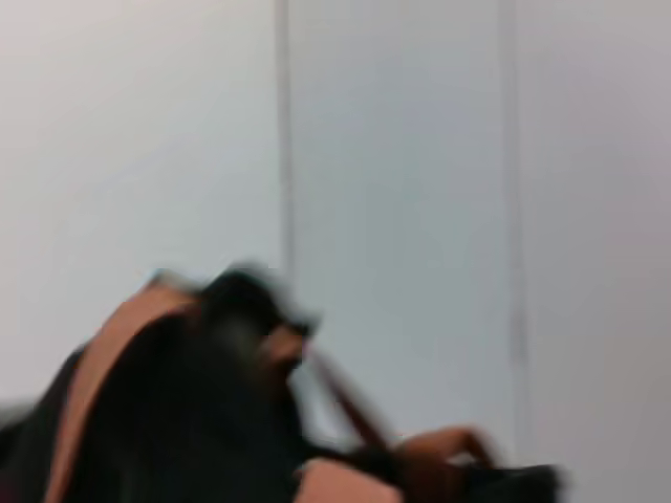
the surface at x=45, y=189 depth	74 centimeters
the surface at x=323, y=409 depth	81 centimeters
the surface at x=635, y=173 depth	51 centimeters
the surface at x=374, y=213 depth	75 centimeters
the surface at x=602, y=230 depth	53 centimeters
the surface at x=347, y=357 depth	78 centimeters
